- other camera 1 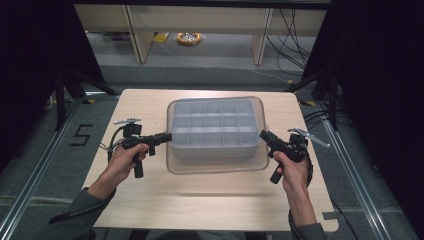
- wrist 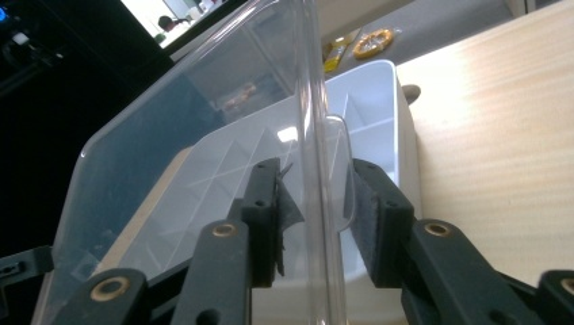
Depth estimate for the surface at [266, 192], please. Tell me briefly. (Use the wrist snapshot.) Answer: Close to 8.2 cm.
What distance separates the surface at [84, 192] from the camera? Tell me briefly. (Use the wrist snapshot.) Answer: Estimated at 28.1 cm.
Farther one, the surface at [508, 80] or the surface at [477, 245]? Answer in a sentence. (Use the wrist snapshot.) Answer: The surface at [508, 80] is the farther one.
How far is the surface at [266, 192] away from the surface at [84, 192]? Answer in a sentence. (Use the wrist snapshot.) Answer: I'd say 27.4 cm.
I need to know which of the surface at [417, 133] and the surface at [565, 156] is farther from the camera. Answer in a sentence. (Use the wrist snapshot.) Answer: The surface at [417, 133] sits farther back.
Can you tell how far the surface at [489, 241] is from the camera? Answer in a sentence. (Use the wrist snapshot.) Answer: That's 20.6 cm.
